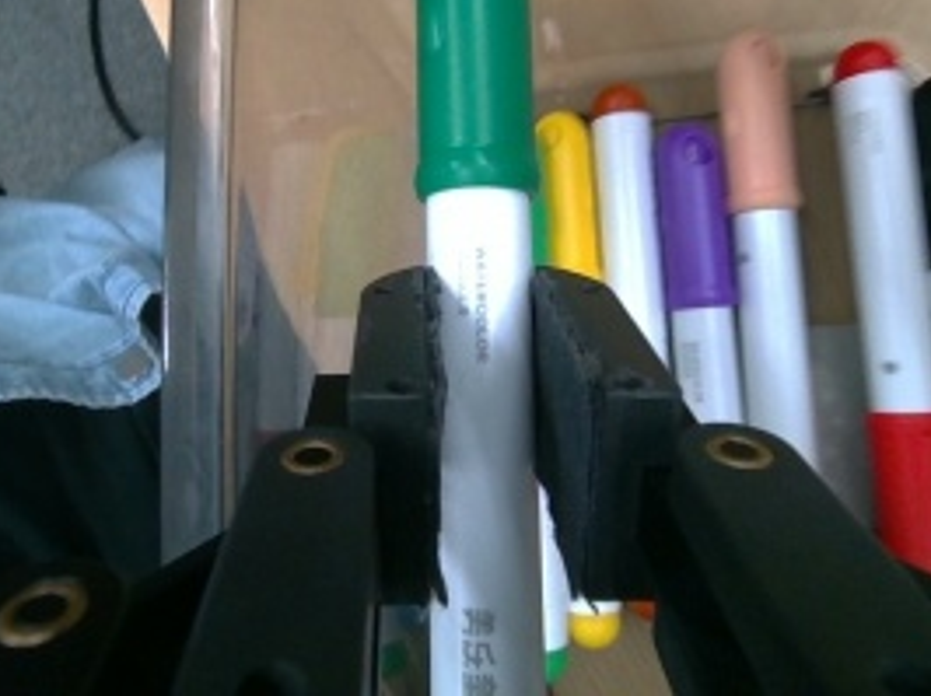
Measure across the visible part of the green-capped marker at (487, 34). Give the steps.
Physical size ≈ 1.6 cm
Edges: (418, 34), (530, 34)
Size in pixels = 530 - 418 = 112 px
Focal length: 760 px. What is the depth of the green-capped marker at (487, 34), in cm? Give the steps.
Distance = focal length × physical size / size in pixels = 760 × 1.6 / 112 = 10.9 cm
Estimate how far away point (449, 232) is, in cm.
10.0
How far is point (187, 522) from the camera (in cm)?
8.2
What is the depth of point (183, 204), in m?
0.102
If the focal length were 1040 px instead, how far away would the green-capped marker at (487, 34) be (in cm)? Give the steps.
Distance = focal length × physical size / size in pixels = 1040 × 1.6 / 112 = 14.9 cm
